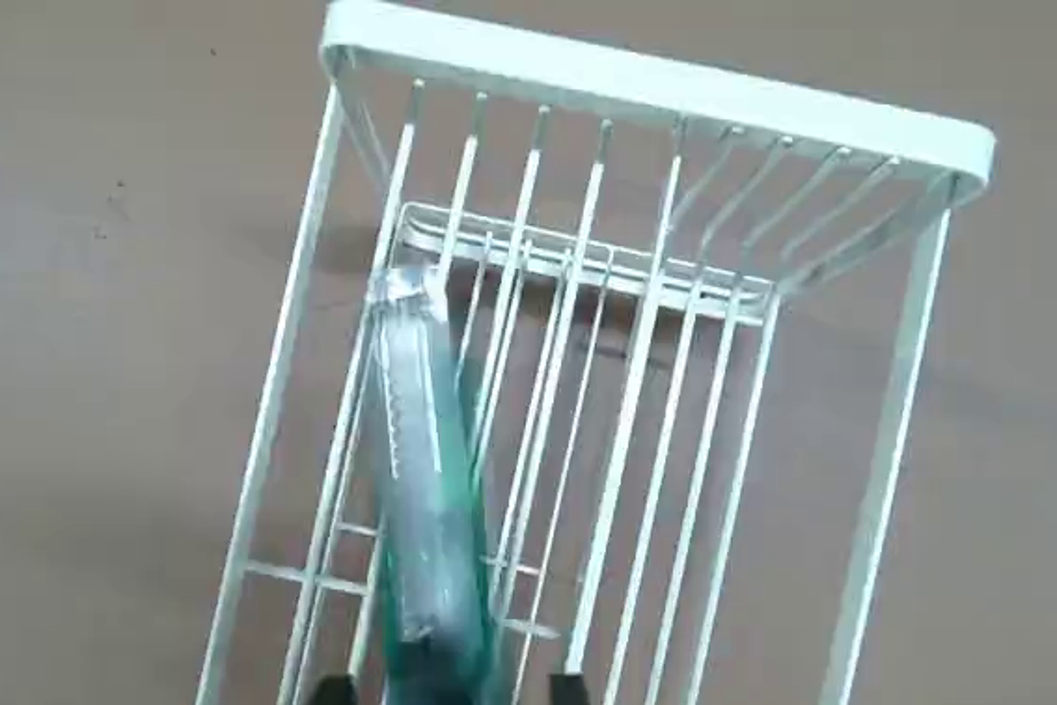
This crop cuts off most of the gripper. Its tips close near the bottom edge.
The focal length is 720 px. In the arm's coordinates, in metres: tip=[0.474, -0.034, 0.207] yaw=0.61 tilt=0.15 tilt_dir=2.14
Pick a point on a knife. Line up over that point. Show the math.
Knife: at (429, 562)
Going straight down, the gripper lands at: (461, 676)
Offset right in the image ≈ -0.008 m
Offset up in the image ≈ 0.027 m
Image right, in the arm's axes = (cos(yaw), sin(yaw)) = (cos(0.61), sin(0.61)) = (0.820, 0.573)
Image up, in the arm's axes = (-sin(yaw), cos(yaw)) = (-0.573, 0.820)
Move = offset right × image right + offset up × image up = -0.008 × (0.820, 0.573) + 0.027 × (-0.573, 0.820) = (-0.022, 0.018) m
New position = tip + move = (0.474, -0.034) + (-0.022, 0.018) = (0.452, -0.016) m
Length of the move = √((-0.022)² + 0.018²) = 0.028 m
Already lined up (within 0.02 m)? 0.028 ≥ 0.02, so no
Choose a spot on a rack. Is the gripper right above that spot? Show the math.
Rack: at (644, 84)
Going straight down, the gripper lands at: (461, 676)
Offset right in the image ≈ 0.047 m
Offset up in the image ≈ 0.146 m
Image right, in the arm's axes = (cos(yaw), sin(yaw)) = (cos(0.61), sin(0.61)) = (0.820, 0.573)
Image up, in the arm's axes = (-sin(yaw), cos(yaw)) = (-0.573, 0.820)
Move = offset right × image right + offset up × image up = 0.047 × (0.820, 0.573) + 0.146 × (-0.573, 0.820) = (-0.045, 0.147) m
New position = tip + move = (0.474, -0.034) + (-0.045, 0.147) = (0.429, 0.113) m
Length of the move = √((-0.045)² + 0.147²) = 0.154 m
Lined up (within 0.02 m)? 0.154 ≥ 0.02, so no
